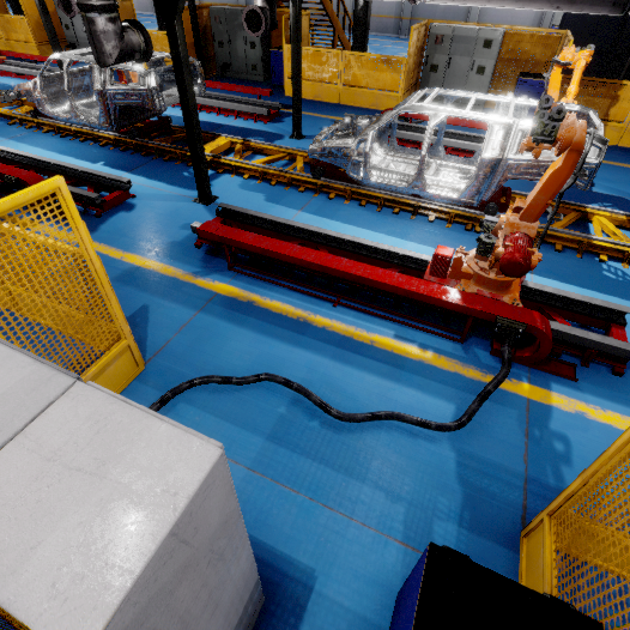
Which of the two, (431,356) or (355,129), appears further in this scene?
(355,129)

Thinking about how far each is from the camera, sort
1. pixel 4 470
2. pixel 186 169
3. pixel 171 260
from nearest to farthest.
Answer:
1. pixel 4 470
2. pixel 171 260
3. pixel 186 169

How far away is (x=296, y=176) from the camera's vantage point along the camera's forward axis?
755 centimetres

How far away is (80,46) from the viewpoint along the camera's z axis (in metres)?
16.4

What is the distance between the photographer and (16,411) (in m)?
1.48

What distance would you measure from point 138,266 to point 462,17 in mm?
25973

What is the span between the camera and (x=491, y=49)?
34.8ft

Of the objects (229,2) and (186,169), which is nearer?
(186,169)

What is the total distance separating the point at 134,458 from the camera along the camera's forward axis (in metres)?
1.36

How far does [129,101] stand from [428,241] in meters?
6.75

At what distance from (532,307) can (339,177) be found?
421cm

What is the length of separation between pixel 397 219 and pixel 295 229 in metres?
2.00

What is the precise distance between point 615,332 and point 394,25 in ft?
86.9

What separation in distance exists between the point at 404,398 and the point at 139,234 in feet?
16.3

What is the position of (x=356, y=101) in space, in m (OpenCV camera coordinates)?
(1.34, -6.92, 11.91)

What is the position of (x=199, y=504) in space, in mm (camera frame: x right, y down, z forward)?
(-387, 632, 1341)

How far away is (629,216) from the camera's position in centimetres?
663

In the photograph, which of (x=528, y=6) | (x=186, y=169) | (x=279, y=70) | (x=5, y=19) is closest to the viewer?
(x=528, y=6)

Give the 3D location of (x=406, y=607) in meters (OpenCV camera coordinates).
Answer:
(0.50, 1.59, 2.20)

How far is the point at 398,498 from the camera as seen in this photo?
11.2 feet

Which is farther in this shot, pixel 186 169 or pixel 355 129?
pixel 186 169

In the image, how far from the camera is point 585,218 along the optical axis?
22.4ft

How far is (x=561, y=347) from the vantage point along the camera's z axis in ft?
15.0
